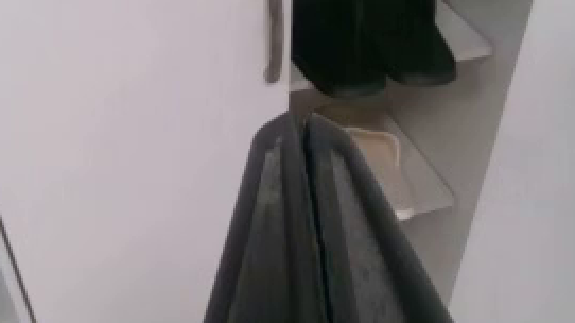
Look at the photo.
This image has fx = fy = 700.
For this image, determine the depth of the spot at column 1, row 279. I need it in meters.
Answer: about 0.896 metres
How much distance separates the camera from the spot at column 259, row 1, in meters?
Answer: about 0.470 metres
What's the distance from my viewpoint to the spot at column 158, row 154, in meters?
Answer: about 0.519 metres
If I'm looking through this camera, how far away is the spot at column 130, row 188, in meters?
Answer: about 0.531 metres
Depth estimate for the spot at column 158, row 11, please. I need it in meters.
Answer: about 0.449 metres
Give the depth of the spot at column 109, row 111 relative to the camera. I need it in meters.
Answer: about 0.482 metres
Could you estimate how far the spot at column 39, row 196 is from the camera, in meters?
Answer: about 0.506 metres
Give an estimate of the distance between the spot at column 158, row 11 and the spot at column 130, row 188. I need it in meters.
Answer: about 0.148 metres
